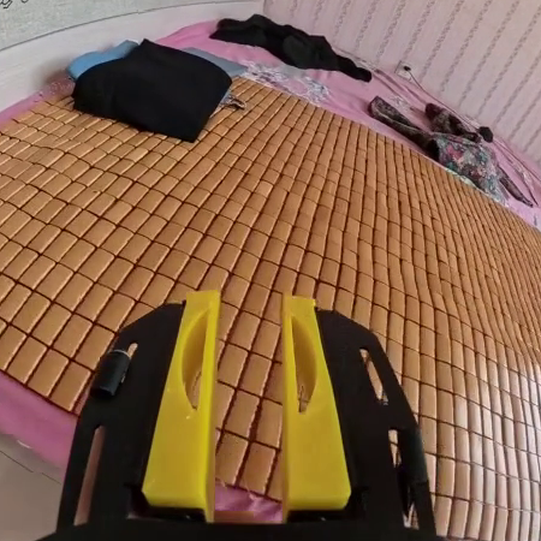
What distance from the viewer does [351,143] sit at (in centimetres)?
90.3

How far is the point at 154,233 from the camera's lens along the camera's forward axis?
0.470m

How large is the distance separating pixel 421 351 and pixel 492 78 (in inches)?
94.72

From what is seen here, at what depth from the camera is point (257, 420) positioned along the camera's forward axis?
0.343 metres

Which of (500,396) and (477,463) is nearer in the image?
(477,463)

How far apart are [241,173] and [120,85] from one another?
34.5cm

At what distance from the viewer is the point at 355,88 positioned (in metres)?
1.361

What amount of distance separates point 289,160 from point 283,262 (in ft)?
1.048

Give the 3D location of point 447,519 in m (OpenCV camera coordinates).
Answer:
(0.220, 0.299, 0.309)

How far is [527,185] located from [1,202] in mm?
2009

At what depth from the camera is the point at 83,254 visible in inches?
16.01

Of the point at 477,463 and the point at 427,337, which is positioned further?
the point at 427,337

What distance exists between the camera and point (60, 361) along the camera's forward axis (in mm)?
314

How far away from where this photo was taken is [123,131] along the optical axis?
2.018 ft

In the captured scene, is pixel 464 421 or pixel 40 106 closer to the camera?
pixel 464 421

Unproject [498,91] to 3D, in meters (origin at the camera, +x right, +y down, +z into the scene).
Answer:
(1.609, -1.278, 1.897)

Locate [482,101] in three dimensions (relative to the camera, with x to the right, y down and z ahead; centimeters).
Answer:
(151.5, -122.0, 198.4)

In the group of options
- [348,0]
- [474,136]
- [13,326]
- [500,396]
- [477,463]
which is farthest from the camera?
[348,0]

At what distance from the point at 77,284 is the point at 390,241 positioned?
0.546 metres

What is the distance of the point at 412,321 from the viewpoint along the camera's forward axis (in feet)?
1.674

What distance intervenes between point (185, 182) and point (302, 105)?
61.6 centimetres

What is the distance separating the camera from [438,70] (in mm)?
1954

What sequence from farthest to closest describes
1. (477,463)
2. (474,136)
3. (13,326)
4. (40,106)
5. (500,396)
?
(474,136) → (40,106) → (500,396) → (477,463) → (13,326)
